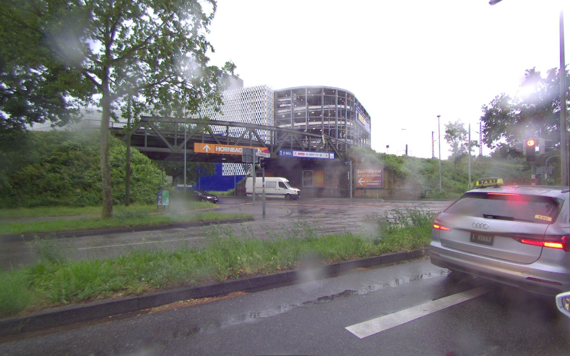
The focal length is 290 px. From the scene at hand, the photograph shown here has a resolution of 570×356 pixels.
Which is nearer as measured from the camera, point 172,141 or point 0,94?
point 0,94

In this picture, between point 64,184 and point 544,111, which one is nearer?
point 64,184

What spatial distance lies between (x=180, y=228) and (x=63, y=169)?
15.9 meters

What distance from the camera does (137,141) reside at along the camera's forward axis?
30.6 meters

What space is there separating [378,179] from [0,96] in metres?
37.2

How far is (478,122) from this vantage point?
2390 inches

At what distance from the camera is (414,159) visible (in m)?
47.9

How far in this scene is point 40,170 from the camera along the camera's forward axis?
815 inches

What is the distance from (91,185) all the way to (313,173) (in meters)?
29.1

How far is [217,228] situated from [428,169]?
39.3 m

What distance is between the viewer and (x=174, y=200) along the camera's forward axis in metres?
22.7

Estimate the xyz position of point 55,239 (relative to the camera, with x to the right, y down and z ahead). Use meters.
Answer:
(-7.39, 1.82, 9.30)

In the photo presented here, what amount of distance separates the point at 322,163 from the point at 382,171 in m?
9.26

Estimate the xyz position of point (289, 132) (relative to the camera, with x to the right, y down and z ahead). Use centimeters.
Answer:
(32, -608, 3855)

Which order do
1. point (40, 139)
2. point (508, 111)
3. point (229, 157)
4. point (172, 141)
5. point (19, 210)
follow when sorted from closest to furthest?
point (19, 210)
point (40, 139)
point (172, 141)
point (229, 157)
point (508, 111)

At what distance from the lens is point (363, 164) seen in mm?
40994

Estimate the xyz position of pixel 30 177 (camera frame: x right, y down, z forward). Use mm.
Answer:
(-17720, -159, 20178)

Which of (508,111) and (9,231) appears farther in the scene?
(508,111)

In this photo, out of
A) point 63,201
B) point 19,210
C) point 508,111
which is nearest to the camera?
point 19,210

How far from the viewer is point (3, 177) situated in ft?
62.5

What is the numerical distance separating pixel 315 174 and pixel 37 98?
3294cm

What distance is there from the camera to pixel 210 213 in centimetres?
1332

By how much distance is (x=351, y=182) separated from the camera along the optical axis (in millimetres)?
41745
